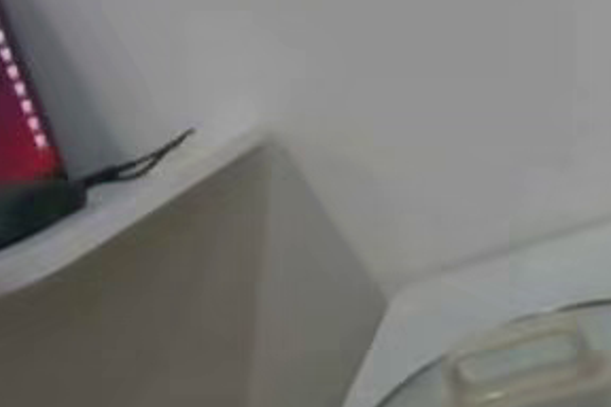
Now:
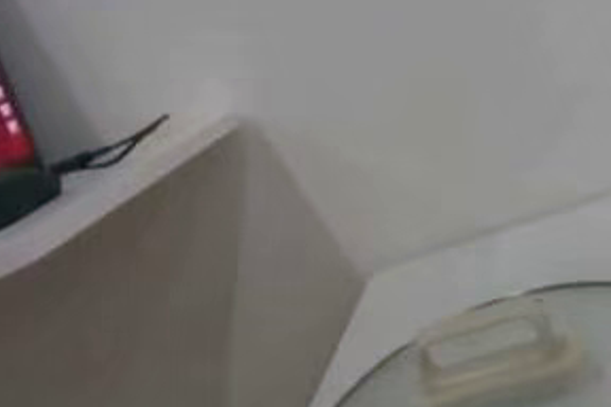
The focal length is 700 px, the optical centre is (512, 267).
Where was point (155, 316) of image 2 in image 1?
[177, 332]
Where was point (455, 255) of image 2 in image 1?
[480, 271]
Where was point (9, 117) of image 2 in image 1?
[37, 131]
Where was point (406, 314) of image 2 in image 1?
[431, 331]
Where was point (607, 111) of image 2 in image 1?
out of view
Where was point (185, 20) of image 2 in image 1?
[213, 34]
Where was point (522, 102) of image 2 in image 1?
[550, 117]
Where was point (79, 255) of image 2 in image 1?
[102, 270]
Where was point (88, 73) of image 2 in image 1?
[115, 87]
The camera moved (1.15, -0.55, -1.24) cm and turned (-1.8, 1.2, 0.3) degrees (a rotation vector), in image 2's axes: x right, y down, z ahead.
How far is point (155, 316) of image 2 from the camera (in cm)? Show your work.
Same point in image 1: (177, 332)
Lens distortion: small
Without the rotation = (177, 332) rotated by (1.8, -1.2, -0.3) degrees = (160, 312)
Parallax in x = 160 - 155 = 5 px, too small to triangulate
Depth ≈ 78.1 cm
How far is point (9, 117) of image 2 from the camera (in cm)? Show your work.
Same point in image 1: (37, 131)
Lens distortion: too large to triangulate
Depth ≈ 62.3 cm
